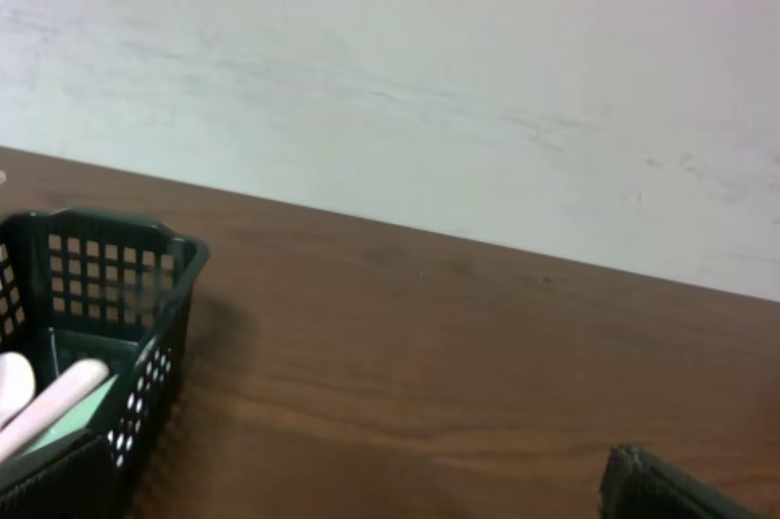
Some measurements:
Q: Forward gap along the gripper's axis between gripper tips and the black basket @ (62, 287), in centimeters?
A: 24.1 cm
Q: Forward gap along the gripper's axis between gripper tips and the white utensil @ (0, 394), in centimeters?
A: 16.7 cm
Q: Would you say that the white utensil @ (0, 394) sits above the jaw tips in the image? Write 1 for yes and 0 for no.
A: 1
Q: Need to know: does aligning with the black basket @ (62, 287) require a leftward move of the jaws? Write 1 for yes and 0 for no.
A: 1
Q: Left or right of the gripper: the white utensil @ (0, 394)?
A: left
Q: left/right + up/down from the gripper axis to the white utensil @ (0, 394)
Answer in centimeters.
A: left 19.9 cm and down 10.5 cm
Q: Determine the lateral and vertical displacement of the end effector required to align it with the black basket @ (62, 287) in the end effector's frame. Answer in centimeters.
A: left 19.5 cm and down 7.2 cm
